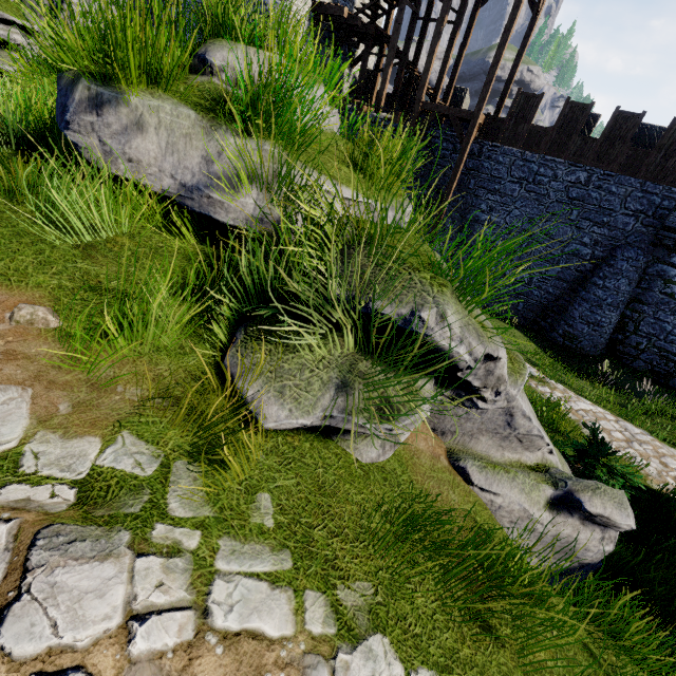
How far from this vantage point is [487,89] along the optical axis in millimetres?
14930

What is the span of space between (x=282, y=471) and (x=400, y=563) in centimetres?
86

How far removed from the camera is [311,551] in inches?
70.2

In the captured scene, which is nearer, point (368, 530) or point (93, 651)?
point (93, 651)

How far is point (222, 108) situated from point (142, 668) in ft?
12.4

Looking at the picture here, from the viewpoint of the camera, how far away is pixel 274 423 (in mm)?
2107

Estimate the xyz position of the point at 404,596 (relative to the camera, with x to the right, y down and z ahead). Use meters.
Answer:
(0.36, 1.43, 1.87)

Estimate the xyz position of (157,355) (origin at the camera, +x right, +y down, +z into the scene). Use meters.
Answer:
(-1.19, 0.11, 2.23)

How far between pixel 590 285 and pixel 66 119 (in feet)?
63.9

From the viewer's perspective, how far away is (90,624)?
1.07m

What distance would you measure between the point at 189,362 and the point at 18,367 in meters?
0.85

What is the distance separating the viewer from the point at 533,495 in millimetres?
3398

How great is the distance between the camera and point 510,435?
362cm

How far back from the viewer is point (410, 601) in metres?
1.86

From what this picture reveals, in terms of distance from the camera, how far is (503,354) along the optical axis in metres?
2.58

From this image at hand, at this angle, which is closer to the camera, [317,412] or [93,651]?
[93,651]

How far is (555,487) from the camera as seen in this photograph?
3.47 meters

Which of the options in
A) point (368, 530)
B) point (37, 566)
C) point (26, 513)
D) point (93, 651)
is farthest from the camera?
point (368, 530)

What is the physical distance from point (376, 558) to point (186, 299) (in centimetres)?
225

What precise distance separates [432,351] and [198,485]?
1649mm

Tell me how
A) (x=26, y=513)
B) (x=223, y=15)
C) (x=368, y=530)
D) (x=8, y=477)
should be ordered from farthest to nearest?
1. (x=223, y=15)
2. (x=368, y=530)
3. (x=8, y=477)
4. (x=26, y=513)

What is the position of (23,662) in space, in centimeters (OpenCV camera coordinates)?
(-88, 91, 95)

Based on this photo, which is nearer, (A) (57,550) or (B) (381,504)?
(A) (57,550)
